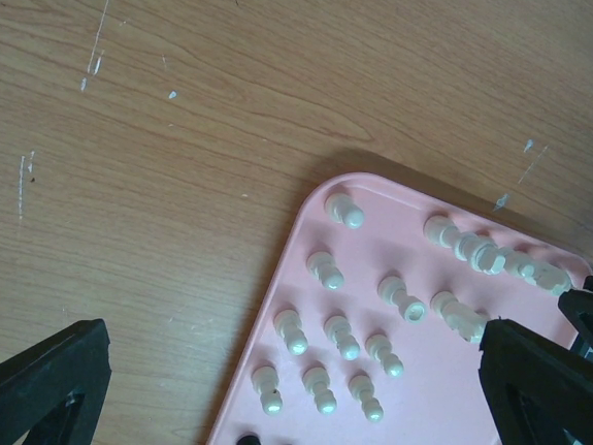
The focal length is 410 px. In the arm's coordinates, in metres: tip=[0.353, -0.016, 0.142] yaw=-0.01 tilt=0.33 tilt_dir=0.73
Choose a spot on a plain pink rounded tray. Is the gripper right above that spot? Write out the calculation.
Plain pink rounded tray: pixel (434, 404)
Going straight down, the gripper lands at: (237, 213)
Error right in the picture ≈ 0.130 m
Error up in the picture ≈ -0.145 m
Picture right, in the arm's axes = (cos(yaw), sin(yaw)) = (cos(-0.01), sin(-0.01)) = (1.000, -0.010)
Picture up, in the arm's axes = (-sin(yaw), cos(yaw)) = (0.010, 1.000)
Move = error right · picture right + error up · picture up = 0.130 · (1.000, -0.010) + (-0.145) · (0.010, 1.000) = (0.129, -0.146) m
Target = tip + move = (0.353, -0.016) + (0.129, -0.146) = (0.482, -0.162) m
Distance to move = √(0.129² + (-0.146)²) = 0.195 m
Lined up (within 0.02 m)? 0.195 ≥ 0.02, so no
